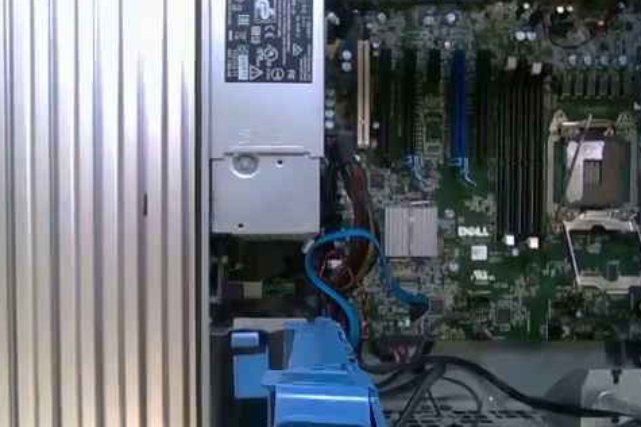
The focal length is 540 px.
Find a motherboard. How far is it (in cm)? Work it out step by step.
Position in the image: (528, 134)
Edge pixels: (514, 0), (514, 338)
Size in pixels = 338 - 0 = 338 px
True size ~ 28.4 cm
Distance from the camera = focal length * true size / size in pixels = 540 * 28.4 / 338 = 45.4 cm
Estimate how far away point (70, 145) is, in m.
0.46
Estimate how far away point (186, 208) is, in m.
0.47
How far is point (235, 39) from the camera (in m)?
0.30
